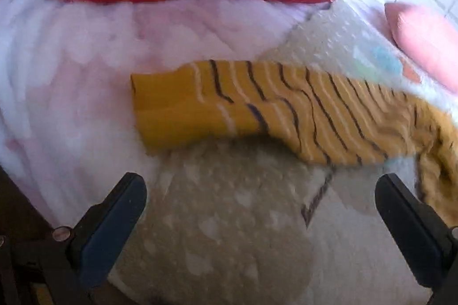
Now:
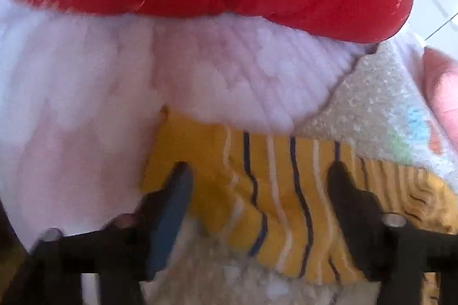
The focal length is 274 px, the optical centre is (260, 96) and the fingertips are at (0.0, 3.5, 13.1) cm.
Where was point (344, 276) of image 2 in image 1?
[333, 158]
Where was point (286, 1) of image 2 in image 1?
out of view
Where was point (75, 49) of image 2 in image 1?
[81, 20]
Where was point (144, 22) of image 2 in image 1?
[127, 3]
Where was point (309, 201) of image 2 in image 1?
[278, 93]
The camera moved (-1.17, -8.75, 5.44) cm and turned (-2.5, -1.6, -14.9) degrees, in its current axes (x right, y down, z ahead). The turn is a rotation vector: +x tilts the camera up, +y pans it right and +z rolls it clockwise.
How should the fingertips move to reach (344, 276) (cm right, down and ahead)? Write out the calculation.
In image 1: (333, 158)
Lens distortion: too large to triangulate
Estimated depth ≈ 17.7 cm
Right of the camera ≈ 6.8 cm
Down from the camera ≈ 14.4 cm
From the fingertips = (right, down, depth) − fingertips = (6.8, 14.4, 17.7) − (0.0, 3.5, 13.1) = (6.8, 10.9, 4.6) cm
Would closing now pinch that exact spot? no
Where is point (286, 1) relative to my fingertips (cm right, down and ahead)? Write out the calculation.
In image 1: out of view, so can't triangulate
Estimated depth ≈ 30.1 cm
Right of the camera ≈ 3.0 cm
Down from the camera ≈ -10.9 cm
From the fingertips = (right, down, depth) − fingertips = (3.0, -10.9, 30.1) − (0.0, 3.5, 13.1) = (3.0, -14.4, 17.0) cm
Would closing now pinch that exact spot? no
